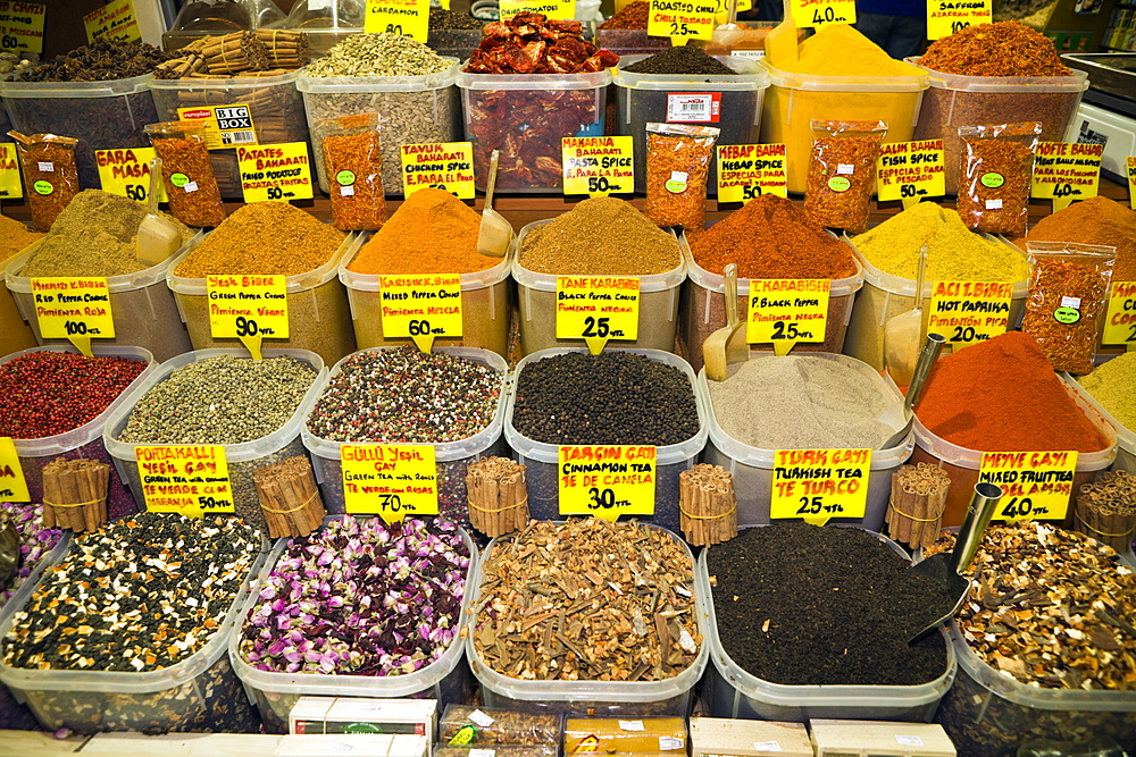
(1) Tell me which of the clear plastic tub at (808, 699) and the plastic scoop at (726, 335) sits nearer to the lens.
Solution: the clear plastic tub
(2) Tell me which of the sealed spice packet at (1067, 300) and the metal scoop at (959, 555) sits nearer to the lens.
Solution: the metal scoop
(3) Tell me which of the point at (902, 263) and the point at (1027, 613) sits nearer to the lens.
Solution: the point at (1027, 613)
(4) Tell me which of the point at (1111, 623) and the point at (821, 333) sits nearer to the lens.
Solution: the point at (1111, 623)
